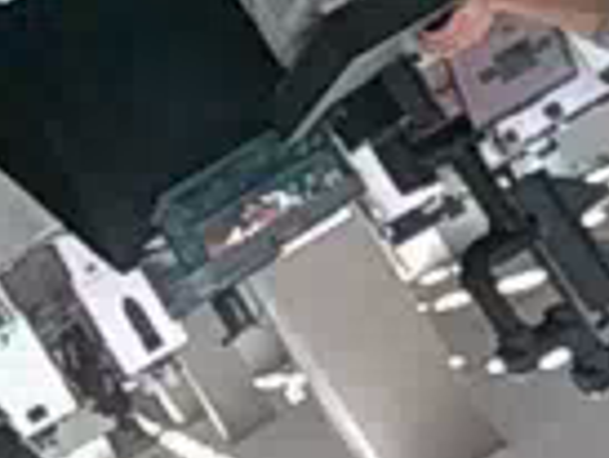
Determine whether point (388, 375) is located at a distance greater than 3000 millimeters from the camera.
yes
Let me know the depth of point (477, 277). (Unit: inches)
86.2
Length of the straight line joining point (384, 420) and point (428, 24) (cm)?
510.9
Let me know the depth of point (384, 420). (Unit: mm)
6684
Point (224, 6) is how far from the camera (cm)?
245.8
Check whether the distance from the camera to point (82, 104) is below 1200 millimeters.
no
